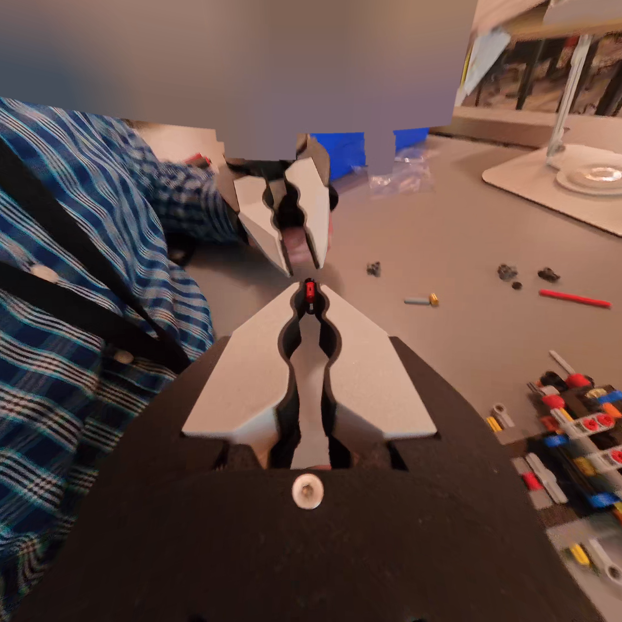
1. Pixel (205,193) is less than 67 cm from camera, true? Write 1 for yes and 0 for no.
1
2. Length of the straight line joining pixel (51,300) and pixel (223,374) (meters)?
about 0.112 m
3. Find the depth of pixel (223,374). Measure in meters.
about 0.079 m
